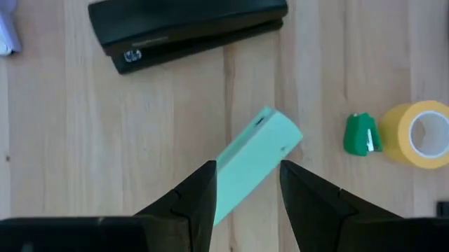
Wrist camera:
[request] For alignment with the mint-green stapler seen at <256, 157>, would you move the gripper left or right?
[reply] right
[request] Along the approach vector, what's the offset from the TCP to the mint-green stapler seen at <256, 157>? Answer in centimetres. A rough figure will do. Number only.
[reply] 5
